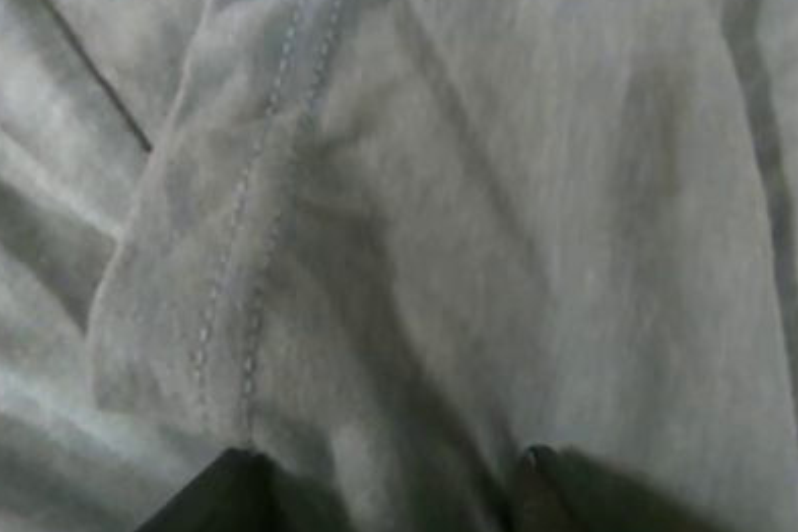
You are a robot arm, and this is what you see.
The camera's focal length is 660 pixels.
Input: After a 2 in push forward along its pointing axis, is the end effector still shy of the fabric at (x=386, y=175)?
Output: no
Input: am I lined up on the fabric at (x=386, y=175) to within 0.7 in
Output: no
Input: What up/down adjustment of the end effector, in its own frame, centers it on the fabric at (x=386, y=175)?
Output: 1.4 in up
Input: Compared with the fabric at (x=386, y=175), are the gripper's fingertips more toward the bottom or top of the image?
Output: bottom
